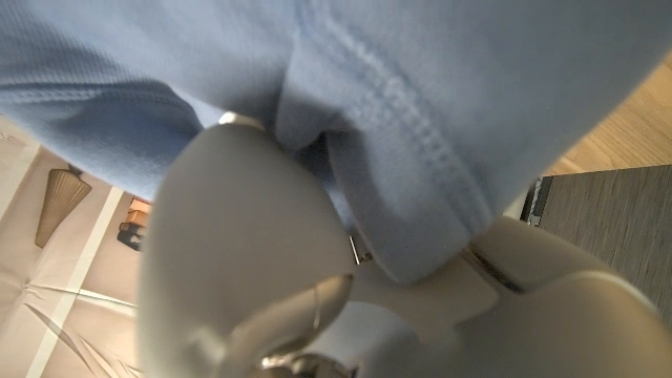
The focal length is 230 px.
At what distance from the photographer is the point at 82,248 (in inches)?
15.47

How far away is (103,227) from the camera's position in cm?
40.0

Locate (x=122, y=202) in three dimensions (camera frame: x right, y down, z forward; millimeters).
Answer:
(-375, 2, 406)

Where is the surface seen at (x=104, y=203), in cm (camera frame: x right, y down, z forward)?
(-40.0, 0.4, 40.0)

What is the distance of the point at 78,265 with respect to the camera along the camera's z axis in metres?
0.392

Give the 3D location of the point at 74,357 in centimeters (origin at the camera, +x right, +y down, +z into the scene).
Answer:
(-44.1, 24.2, 39.0)

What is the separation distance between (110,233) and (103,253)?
0.033 m

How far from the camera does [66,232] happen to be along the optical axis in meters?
0.388

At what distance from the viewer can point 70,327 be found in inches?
15.34

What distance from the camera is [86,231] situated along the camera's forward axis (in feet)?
1.294

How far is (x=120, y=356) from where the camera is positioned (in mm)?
403

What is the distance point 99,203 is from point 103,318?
7.17 inches

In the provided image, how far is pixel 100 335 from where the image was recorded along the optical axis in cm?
39.8

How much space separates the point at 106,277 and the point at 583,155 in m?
0.700

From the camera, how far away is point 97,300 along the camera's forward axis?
397 mm
